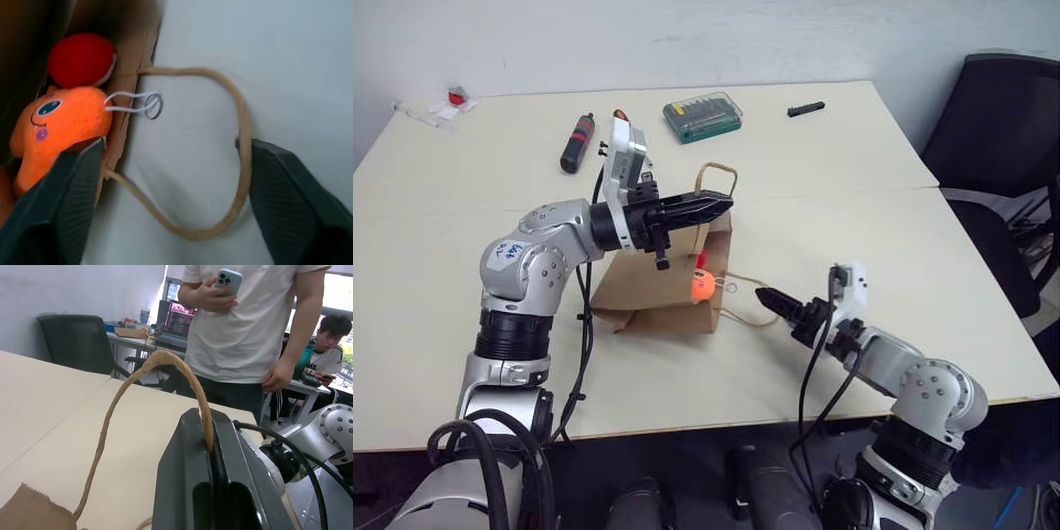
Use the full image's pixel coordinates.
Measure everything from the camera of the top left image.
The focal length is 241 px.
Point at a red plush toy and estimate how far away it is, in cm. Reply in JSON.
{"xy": [81, 59], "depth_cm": 18.3}
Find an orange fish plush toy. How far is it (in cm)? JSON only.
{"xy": [61, 122], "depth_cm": 16.1}
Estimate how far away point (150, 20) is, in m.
0.198
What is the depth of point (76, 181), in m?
0.068
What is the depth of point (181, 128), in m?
0.147
